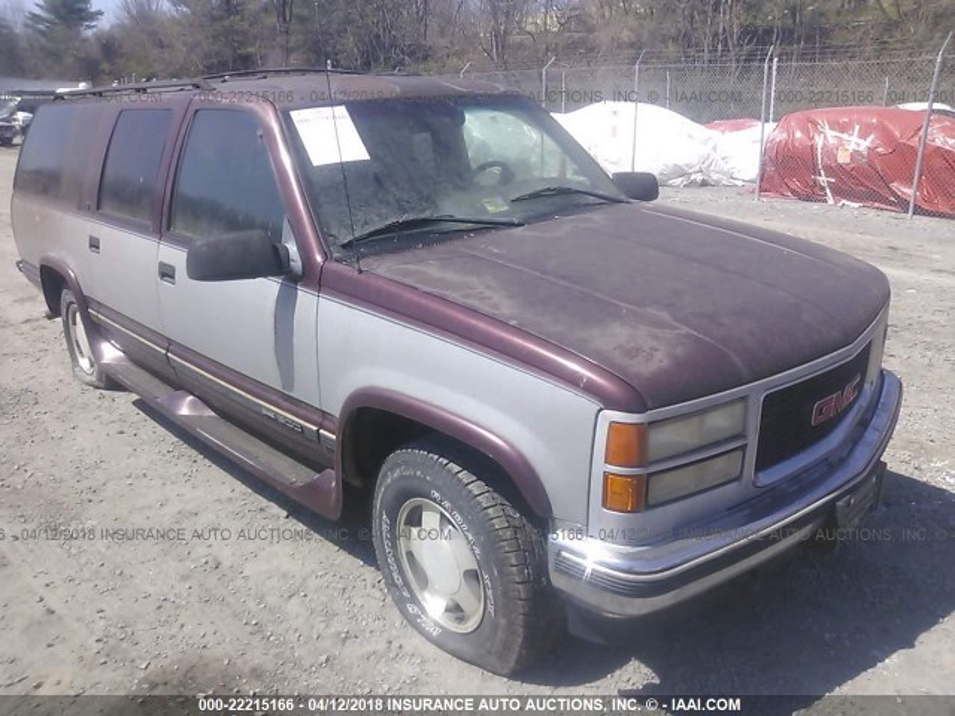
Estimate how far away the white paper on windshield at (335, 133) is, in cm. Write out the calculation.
Edge pixels: (290, 112), (369, 159)
Physical size ≈ 37.6 cm
Apparent size = √((369 - 290)² + (159 - 112)²) = 92 px
Focal length ≈ 870 px
Distance = focal length · physical size / apparent size = 870 · 37.6 / 92 = 355.6 cm
